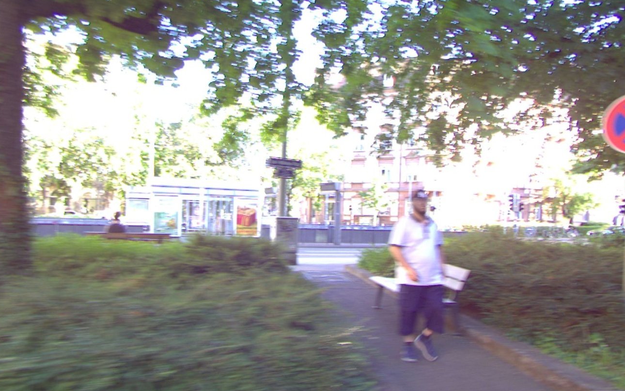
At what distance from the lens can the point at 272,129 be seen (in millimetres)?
9719

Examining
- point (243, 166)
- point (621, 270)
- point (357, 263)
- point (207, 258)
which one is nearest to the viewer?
point (621, 270)

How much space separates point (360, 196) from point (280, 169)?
44.5 meters

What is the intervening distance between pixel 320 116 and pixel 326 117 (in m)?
0.19

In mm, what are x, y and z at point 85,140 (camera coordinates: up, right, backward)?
(4164, -17734, -35896)

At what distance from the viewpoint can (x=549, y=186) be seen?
58333 millimetres

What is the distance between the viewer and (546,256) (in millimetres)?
6669

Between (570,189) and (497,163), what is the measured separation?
8.27 meters

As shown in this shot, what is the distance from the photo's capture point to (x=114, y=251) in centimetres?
793

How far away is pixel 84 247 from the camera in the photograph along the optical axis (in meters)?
7.87

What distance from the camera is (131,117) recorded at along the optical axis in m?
43.2

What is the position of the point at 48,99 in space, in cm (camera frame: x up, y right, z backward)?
(207, -590, -1026)

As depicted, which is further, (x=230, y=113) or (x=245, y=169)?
(x=245, y=169)

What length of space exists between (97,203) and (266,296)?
55.7 meters

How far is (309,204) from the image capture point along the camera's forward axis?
199 feet

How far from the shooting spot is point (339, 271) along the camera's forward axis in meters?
11.0

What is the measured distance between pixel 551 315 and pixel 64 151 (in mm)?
38260

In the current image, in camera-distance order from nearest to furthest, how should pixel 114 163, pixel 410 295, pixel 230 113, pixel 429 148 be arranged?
pixel 410 295
pixel 230 113
pixel 429 148
pixel 114 163

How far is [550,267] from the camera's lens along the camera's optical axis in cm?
631

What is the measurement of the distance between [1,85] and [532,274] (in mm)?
6460

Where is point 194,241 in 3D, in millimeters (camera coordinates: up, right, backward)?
(-717, -1908, -7527)

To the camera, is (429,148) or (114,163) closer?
(429,148)

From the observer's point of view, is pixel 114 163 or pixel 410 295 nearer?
pixel 410 295
